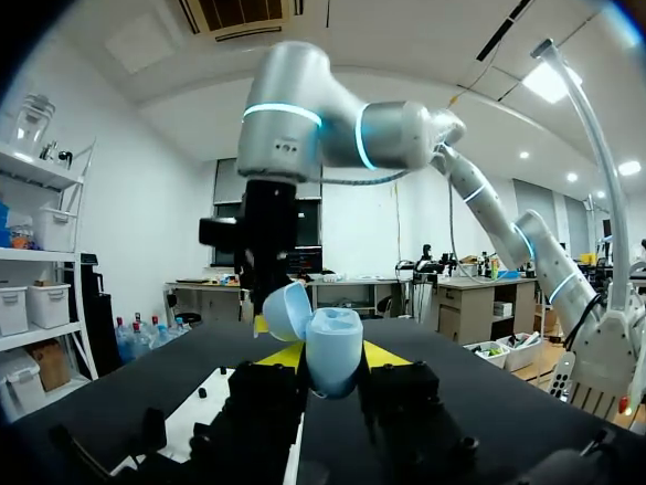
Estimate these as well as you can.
<question>closest to cam between the case at x=332, y=348 and the spot at x=408, y=182?</question>
<answer>case at x=332, y=348</answer>
<question>What is the distance between the camera and the spot at x=279, y=280, in cm? Digits only.</question>
<answer>26.3</answer>
<question>Depth ordering question: the spot at x=250, y=108 in front of the spot at x=156, y=323 relative to the camera?</question>
<answer>yes</answer>
<question>What's the camera's distance to the spot at x=324, y=378, in cm? Digits only.</question>
<answer>8.8</answer>
<question>What's the camera depth reading for the spot at x=467, y=397, in cm? Digits only.</question>
<answer>21.4</answer>
<question>What's the depth to the spot at x=232, y=257, in cm? Digits only.</question>
<answer>307.3</answer>
